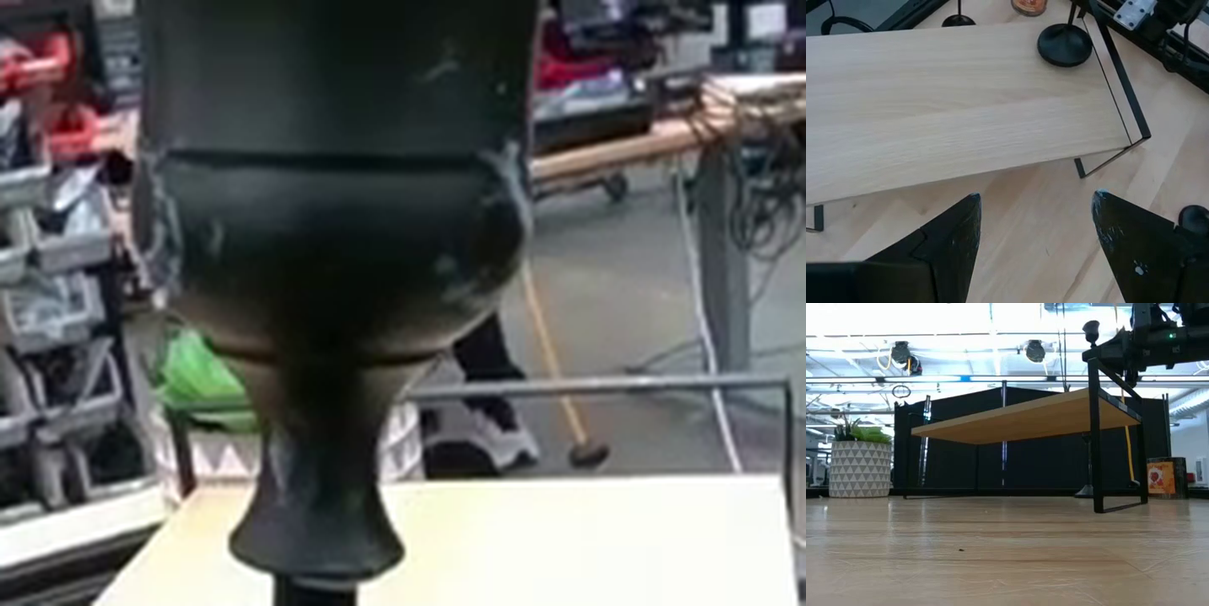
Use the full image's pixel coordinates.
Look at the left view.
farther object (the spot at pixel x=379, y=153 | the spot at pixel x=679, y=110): The spot at pixel x=679, y=110.
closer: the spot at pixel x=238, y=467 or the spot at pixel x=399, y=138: The spot at pixel x=399, y=138.
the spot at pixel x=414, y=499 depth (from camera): 439 mm.
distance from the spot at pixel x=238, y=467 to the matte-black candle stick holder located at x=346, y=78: 511 mm.
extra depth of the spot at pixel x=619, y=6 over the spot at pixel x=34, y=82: 1455 mm.
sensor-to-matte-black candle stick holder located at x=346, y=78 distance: 81 mm.
